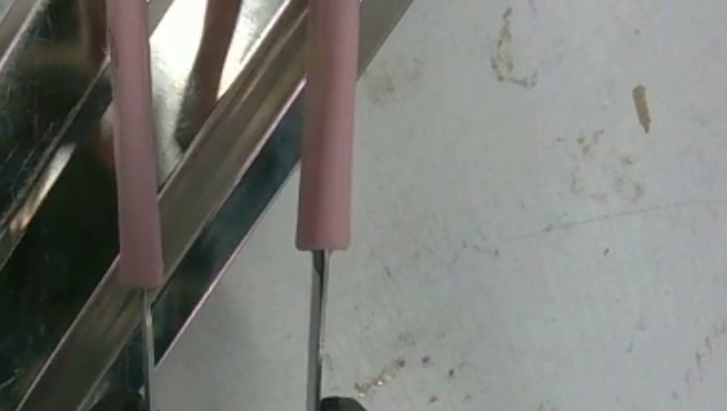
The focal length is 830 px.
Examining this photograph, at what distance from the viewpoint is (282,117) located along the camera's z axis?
184mm

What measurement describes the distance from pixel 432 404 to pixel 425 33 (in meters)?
0.097

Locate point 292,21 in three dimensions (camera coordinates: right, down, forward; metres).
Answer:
(-0.016, -0.040, 0.186)

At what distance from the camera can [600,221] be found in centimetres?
23.0

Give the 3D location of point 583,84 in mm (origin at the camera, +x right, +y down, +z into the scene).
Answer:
(53, -29, 218)

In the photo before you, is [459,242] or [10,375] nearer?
[10,375]

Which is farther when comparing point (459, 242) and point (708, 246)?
point (708, 246)

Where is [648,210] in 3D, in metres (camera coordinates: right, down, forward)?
(0.075, 0.002, 0.234)

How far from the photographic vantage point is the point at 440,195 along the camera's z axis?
21.2 cm

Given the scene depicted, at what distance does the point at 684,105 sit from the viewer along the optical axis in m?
0.230

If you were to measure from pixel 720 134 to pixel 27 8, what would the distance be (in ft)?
0.583

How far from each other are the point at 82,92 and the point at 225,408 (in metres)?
0.085

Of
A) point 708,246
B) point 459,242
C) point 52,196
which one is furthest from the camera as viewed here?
point 708,246

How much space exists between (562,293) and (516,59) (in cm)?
6.5

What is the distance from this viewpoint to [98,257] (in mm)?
184

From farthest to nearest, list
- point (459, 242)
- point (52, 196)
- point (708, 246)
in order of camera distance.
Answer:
point (708, 246) > point (459, 242) > point (52, 196)

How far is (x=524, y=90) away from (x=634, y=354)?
8.7cm

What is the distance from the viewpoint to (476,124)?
211 millimetres

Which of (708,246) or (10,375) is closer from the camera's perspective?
(10,375)

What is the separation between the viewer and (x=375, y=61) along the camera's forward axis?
0.648 ft

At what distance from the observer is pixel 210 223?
0.183m

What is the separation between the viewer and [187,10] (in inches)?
7.05

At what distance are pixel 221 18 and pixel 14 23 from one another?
0.143 feet
